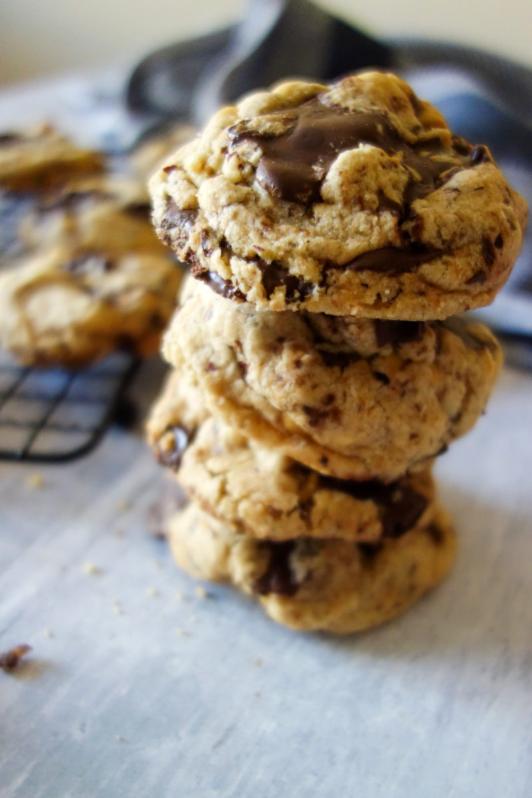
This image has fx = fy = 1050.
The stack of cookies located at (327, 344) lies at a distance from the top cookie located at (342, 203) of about 4.2 centimetres.
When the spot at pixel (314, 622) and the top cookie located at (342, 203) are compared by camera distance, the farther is the spot at pixel (314, 622).
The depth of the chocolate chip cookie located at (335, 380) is 24.9 centimetres.
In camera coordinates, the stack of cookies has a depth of 25.4 centimetres.
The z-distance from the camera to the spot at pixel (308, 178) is 22.4 centimetres.
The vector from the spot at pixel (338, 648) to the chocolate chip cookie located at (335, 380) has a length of 8.2 centimetres.
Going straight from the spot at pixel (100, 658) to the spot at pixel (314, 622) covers 5.8 centimetres.
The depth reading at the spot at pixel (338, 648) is 28.7 centimetres.
